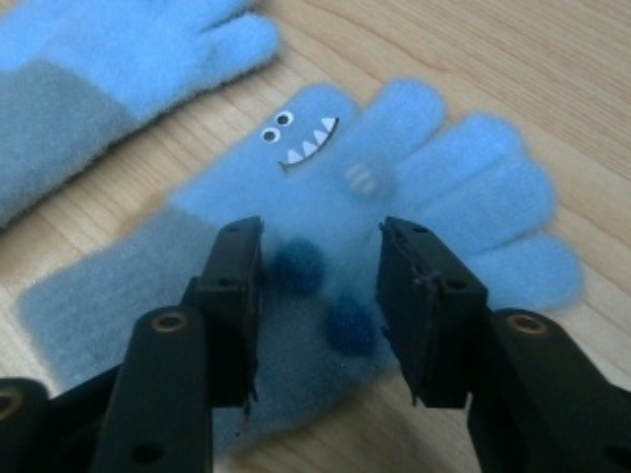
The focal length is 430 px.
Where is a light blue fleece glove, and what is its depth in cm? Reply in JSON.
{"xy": [334, 168], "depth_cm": 10.7}
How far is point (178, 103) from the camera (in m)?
0.14
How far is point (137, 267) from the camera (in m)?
0.10
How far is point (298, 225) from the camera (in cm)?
10.1
